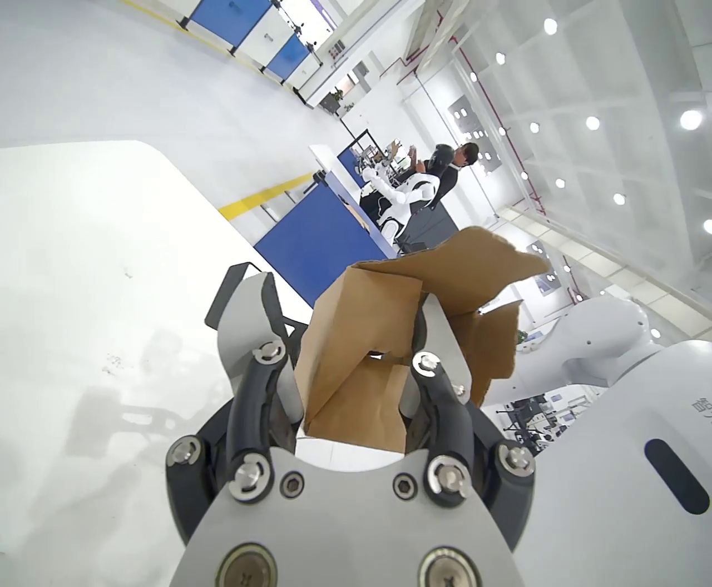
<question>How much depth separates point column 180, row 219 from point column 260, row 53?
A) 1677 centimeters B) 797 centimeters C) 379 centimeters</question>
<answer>C</answer>
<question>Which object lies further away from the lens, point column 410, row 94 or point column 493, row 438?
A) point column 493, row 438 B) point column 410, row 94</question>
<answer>B</answer>
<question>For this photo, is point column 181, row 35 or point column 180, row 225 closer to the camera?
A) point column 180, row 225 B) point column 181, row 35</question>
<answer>A</answer>
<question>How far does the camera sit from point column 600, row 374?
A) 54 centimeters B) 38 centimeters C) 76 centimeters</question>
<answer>B</answer>
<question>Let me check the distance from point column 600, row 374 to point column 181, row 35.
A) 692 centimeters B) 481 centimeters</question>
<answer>B</answer>
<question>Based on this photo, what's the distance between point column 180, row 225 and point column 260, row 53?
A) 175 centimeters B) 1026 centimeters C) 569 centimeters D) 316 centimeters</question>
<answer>C</answer>
